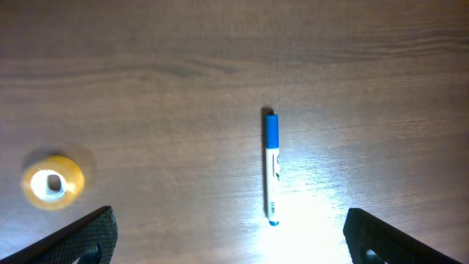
* **distance, fingertips to the roll (meters):** 0.271
